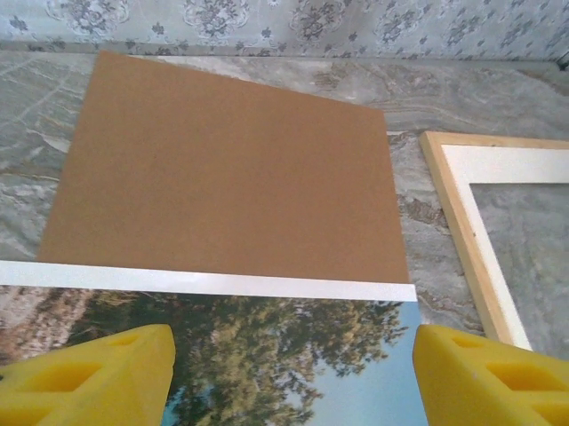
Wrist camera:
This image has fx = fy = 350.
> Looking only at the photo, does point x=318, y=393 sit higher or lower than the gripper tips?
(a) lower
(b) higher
a
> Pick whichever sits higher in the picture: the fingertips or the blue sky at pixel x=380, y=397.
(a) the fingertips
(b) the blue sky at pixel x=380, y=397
a
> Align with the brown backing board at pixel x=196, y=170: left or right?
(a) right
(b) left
b
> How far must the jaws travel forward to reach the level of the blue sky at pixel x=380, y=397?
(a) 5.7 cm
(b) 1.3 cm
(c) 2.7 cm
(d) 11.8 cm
d
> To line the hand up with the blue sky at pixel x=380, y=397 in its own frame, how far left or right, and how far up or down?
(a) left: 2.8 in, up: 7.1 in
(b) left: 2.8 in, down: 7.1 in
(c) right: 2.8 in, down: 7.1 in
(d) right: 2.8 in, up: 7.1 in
c
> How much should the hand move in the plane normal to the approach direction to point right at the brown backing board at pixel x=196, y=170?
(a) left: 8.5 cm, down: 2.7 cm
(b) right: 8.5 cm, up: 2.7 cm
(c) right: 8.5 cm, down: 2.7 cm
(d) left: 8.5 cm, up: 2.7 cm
a
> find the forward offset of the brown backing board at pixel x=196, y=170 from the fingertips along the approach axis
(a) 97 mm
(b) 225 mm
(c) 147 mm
b
